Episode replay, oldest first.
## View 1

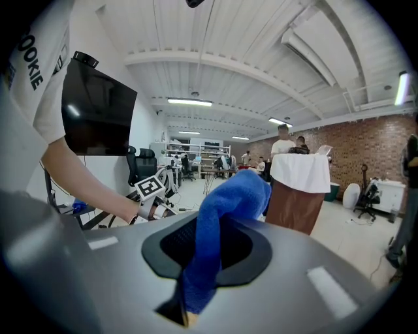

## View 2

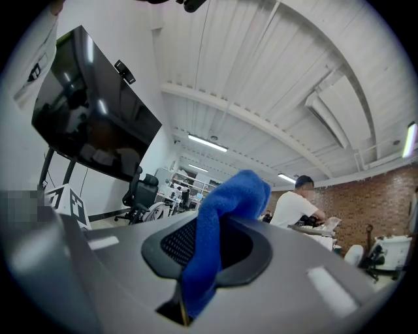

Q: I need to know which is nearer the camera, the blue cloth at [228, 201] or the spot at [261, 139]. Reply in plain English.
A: The blue cloth at [228, 201] is nearer.
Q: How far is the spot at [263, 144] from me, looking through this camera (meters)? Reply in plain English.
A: Looks like 2.61 meters.
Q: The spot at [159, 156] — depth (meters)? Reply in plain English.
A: 3.05 meters.
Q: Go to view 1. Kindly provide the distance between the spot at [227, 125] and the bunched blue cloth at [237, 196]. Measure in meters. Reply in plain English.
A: Approximately 4.89 meters.
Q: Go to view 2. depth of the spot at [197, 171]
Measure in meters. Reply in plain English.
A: I'd say 4.67 meters.
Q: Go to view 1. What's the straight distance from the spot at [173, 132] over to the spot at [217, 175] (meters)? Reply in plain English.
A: It's about 3.08 meters.
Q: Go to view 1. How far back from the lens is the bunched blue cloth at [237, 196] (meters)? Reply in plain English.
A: 0.09 meters, roughly.
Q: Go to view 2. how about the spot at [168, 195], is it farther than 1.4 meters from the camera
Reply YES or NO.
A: YES
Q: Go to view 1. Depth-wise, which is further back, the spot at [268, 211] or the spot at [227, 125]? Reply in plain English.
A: I think the spot at [227, 125].
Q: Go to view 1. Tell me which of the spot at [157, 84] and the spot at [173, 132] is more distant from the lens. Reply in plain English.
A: I think the spot at [173, 132].
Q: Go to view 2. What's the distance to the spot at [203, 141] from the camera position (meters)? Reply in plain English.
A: 2.71 meters from the camera.
